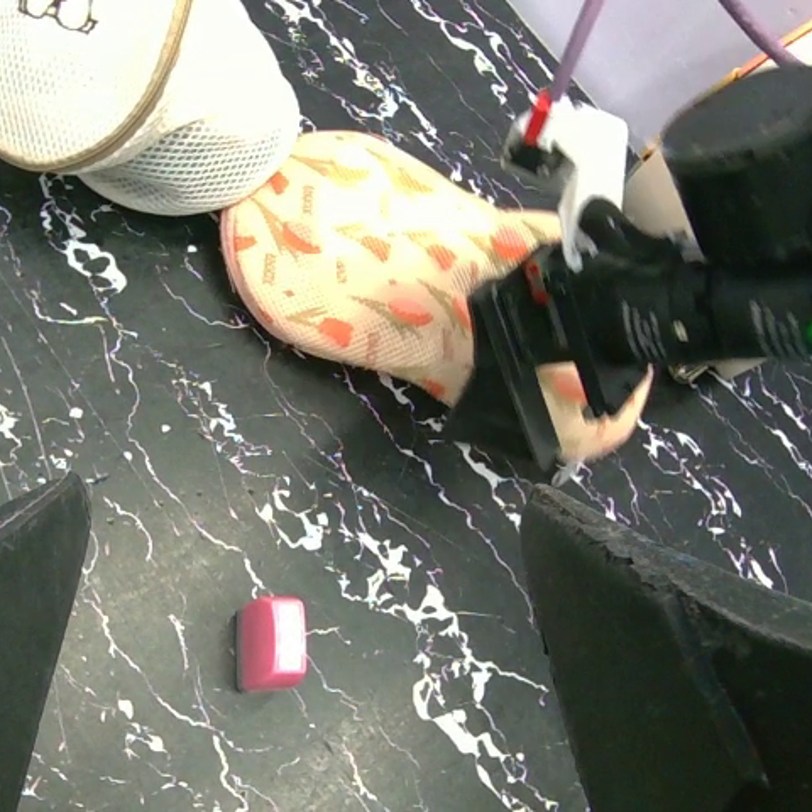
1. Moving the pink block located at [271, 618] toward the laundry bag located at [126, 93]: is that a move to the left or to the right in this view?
left
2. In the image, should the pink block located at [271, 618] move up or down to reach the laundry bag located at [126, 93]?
up
